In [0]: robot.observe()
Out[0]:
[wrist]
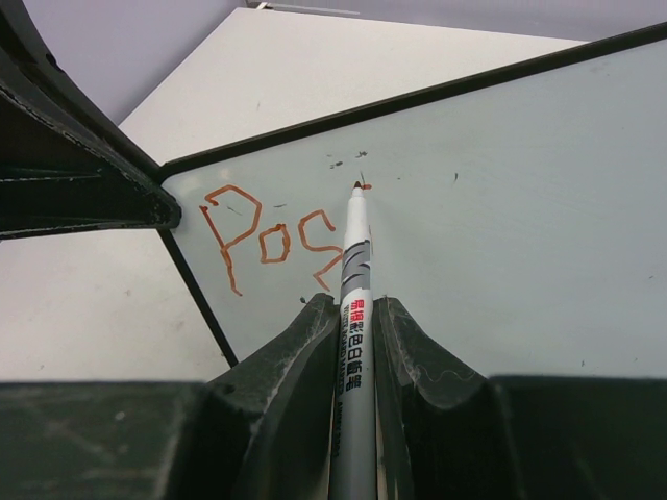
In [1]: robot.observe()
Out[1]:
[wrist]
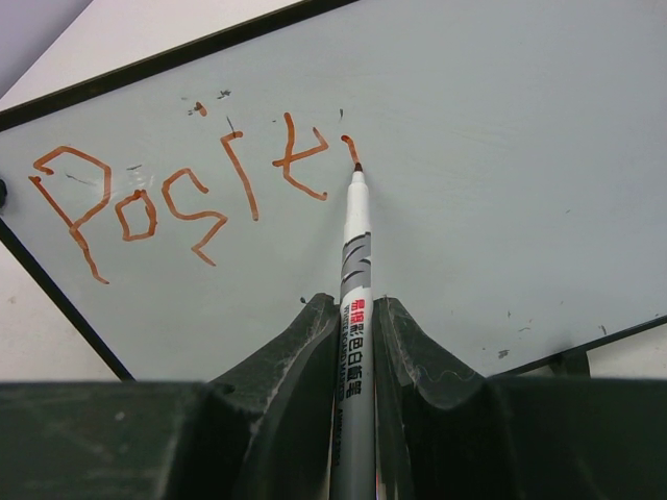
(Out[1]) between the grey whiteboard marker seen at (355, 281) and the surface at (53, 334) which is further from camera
the surface at (53, 334)

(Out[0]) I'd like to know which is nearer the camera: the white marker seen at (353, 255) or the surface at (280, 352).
the surface at (280, 352)

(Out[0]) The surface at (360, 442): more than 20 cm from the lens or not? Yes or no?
no

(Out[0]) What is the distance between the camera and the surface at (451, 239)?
20.9 cm

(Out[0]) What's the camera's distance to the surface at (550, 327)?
22.8 cm

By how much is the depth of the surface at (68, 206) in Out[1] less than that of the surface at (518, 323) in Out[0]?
5.1 cm

